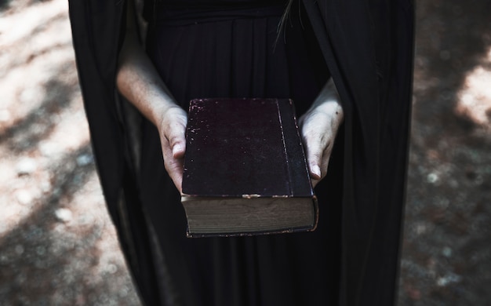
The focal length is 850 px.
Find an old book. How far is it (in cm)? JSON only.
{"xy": [245, 169], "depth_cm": 104.6}
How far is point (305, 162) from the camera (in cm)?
106.3
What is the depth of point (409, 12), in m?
1.27
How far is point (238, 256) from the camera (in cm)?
126.8
